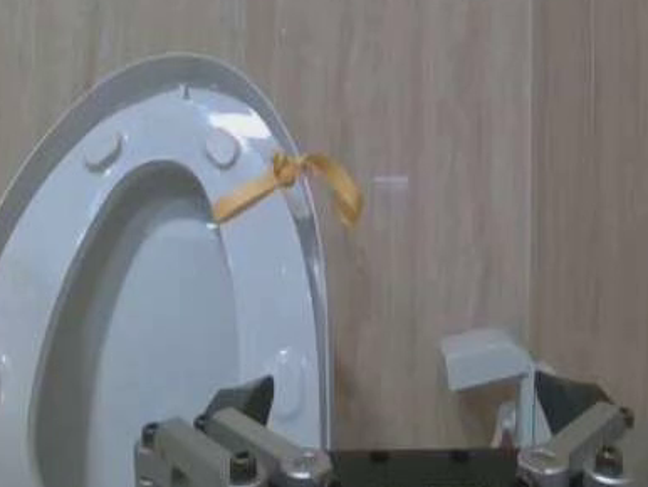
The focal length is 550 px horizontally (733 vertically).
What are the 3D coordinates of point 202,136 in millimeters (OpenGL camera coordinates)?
(-132, 88, -609)

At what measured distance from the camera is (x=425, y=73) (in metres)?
0.838

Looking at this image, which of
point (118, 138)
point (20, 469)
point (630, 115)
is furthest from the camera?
point (118, 138)

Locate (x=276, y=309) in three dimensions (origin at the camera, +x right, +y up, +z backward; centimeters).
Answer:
(-4.6, -4.8, -54.6)

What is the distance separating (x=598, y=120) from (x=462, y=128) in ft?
0.941

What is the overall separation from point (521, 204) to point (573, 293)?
203mm

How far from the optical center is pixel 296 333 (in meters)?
0.536

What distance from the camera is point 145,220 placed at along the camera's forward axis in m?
0.634

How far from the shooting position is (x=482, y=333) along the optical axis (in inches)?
29.96

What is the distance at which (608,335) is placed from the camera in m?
0.517

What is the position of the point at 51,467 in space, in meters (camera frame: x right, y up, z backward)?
(-0.272, -0.169, -0.579)

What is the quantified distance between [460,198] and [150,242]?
447mm

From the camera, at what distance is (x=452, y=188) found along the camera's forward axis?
82.3 centimetres

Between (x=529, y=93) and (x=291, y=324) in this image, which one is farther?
(x=529, y=93)

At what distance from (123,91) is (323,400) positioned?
0.373m

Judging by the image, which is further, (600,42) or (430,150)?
(430,150)

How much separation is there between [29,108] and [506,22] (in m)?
0.755

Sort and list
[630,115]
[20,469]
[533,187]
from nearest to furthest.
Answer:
[630,115], [20,469], [533,187]

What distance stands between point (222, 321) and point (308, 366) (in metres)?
0.133

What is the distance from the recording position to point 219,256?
24.62 inches

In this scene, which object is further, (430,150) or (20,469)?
(430,150)

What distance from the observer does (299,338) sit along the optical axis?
1.752ft

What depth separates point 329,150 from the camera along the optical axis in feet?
2.796
